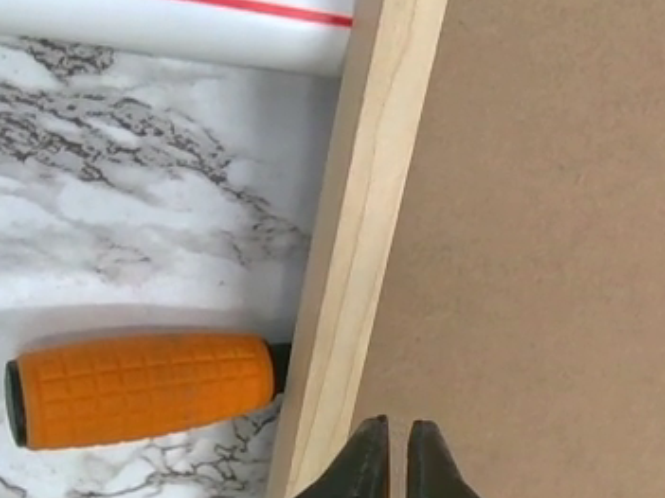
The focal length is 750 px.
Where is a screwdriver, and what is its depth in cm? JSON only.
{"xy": [118, 389], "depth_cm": 18.0}
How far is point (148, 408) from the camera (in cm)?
18.5
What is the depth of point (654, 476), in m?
0.297
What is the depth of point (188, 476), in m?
0.225
